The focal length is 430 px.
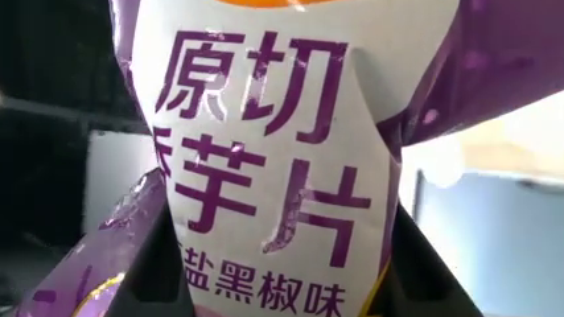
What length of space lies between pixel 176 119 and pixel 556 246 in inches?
84.46

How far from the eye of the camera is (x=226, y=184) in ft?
0.236

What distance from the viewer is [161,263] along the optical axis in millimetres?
85

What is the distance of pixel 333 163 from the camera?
71mm

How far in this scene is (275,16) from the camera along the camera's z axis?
7.1 centimetres

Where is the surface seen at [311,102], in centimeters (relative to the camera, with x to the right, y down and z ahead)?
(0.4, -0.9, 6.9)

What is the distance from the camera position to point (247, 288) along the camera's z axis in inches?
2.86

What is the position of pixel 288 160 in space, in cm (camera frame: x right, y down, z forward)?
(0.1, 0.0, 7.0)

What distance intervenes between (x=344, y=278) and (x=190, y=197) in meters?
0.030

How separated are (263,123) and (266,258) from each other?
23 mm

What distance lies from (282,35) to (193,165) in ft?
0.085

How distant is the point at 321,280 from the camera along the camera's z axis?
73 millimetres

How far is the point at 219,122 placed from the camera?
0.236 ft

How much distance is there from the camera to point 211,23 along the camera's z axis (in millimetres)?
73

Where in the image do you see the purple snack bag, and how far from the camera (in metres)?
(272, 202), 0.071 metres
